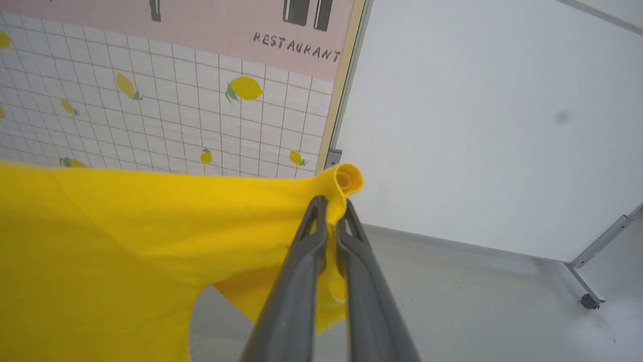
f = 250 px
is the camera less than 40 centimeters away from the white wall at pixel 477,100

nope

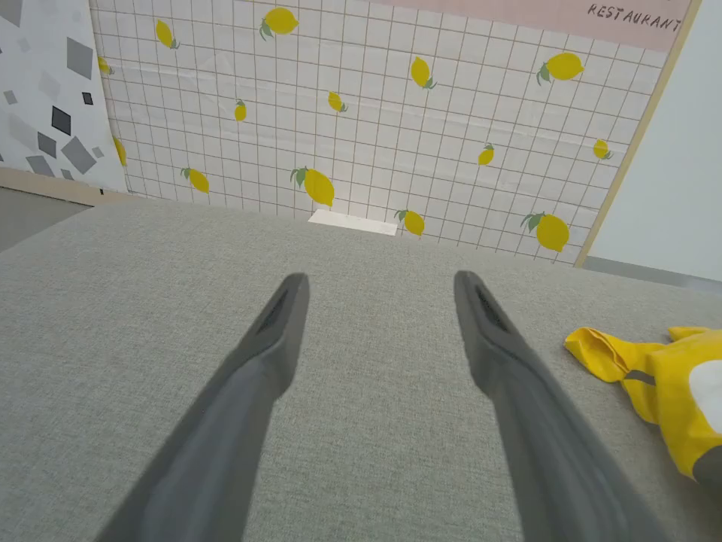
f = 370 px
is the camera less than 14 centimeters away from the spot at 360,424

nope

